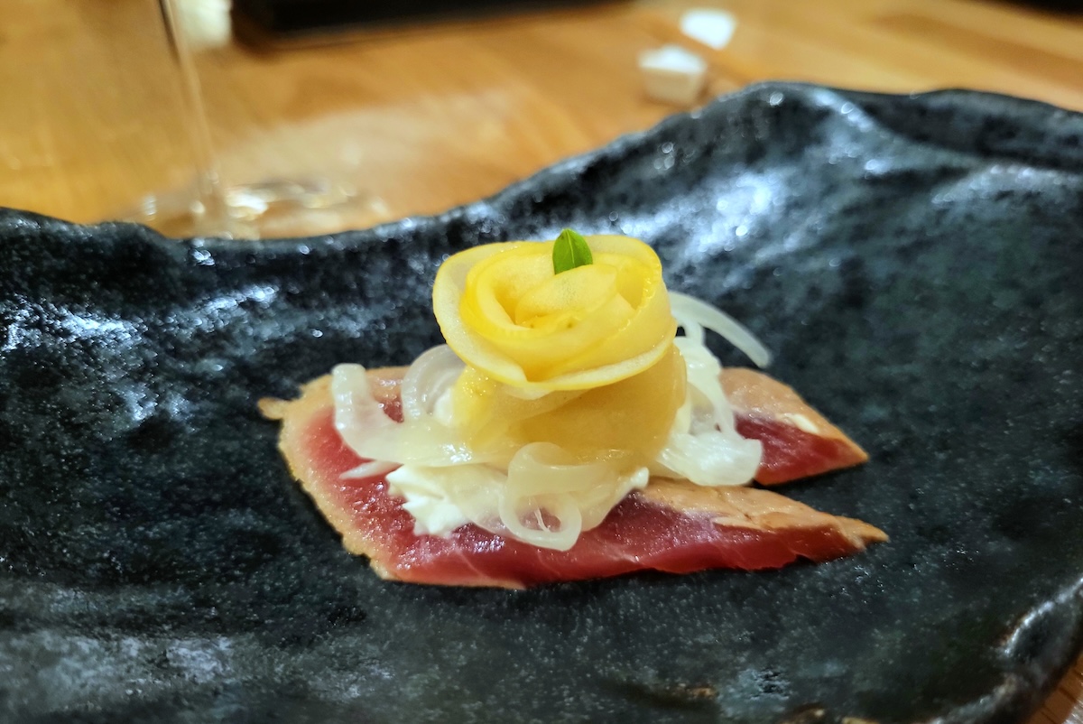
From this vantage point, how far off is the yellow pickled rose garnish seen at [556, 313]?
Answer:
That's 15.5 cm.
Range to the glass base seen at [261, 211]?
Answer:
About 27.6 cm.
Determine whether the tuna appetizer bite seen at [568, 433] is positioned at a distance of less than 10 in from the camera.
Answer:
yes
